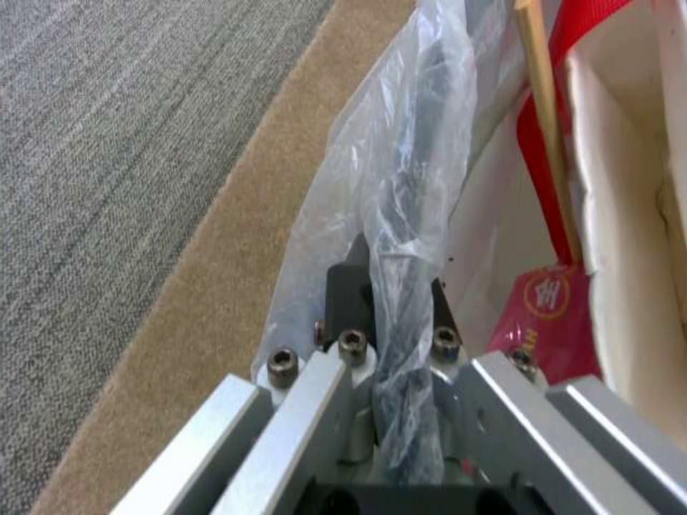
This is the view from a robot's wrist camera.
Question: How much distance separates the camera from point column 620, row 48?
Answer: 4.1 inches from the camera.

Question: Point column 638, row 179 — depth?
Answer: About 4.5 inches.

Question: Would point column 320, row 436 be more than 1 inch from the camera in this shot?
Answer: yes

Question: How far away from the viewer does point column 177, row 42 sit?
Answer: Its depth is about 20.4 inches.

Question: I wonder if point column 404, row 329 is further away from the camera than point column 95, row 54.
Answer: no

